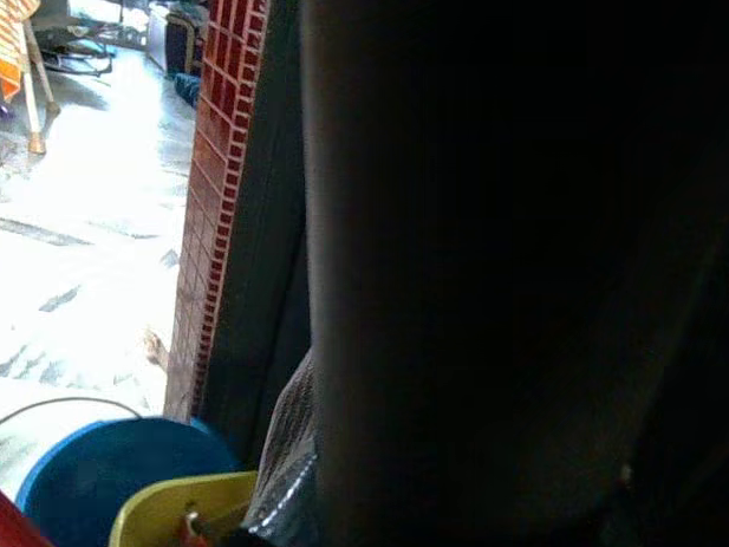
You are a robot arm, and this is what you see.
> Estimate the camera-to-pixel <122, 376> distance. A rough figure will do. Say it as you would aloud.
forty-four inches
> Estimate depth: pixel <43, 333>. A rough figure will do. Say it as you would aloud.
forty-six inches
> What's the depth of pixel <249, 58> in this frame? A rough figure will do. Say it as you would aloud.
twenty-one inches
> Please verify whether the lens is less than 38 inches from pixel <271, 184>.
yes
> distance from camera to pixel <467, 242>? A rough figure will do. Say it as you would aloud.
two inches
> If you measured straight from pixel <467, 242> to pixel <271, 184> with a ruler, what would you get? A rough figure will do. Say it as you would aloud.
twenty-three inches
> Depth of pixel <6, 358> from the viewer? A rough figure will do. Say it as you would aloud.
forty-two inches
